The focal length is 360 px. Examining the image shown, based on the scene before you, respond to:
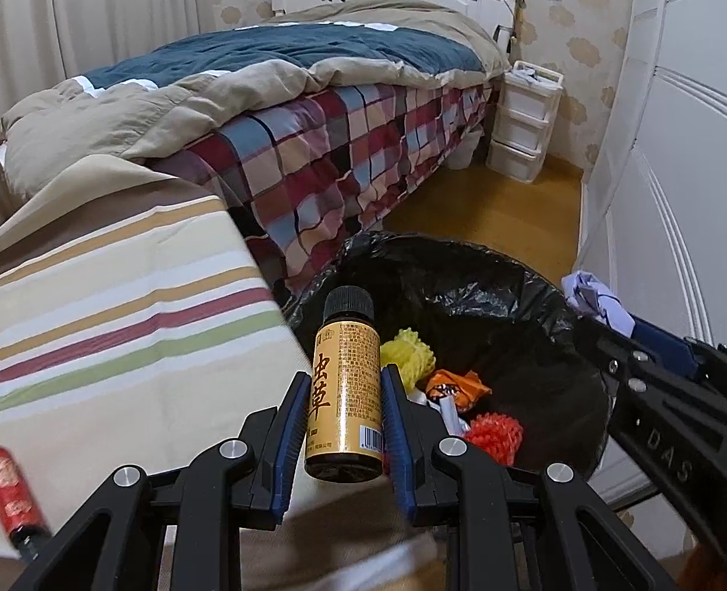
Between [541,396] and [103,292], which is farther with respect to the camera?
[541,396]

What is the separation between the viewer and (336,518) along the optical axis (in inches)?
4.56

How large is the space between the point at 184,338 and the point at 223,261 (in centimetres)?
6.2

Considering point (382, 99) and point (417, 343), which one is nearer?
point (417, 343)

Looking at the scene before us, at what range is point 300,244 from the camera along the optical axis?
618mm

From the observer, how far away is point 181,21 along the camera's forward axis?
4.889 feet

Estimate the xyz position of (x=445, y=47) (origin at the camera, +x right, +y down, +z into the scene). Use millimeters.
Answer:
(279, -803, 939)

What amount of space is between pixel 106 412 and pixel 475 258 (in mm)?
329

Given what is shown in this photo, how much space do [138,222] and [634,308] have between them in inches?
28.95

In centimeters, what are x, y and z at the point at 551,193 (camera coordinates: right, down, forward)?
(95.6, -50.6, 157.3)

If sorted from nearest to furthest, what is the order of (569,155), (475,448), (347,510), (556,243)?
(475,448) < (347,510) < (556,243) < (569,155)

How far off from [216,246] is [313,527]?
0.180 metres

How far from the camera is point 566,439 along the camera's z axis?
0.785 feet

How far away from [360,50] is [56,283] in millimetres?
638

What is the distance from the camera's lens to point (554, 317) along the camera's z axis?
0.302 m

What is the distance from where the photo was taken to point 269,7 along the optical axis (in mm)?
1811

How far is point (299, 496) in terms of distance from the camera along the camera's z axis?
121 mm

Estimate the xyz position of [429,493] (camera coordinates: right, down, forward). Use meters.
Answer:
(0.015, 0.043, 0.069)

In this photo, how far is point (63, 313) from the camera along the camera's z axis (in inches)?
6.85

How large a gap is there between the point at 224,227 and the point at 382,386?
0.182 metres

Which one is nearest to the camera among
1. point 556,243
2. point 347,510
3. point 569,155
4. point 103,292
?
point 347,510

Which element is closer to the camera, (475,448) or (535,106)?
(475,448)

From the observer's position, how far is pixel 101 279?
0.196 metres
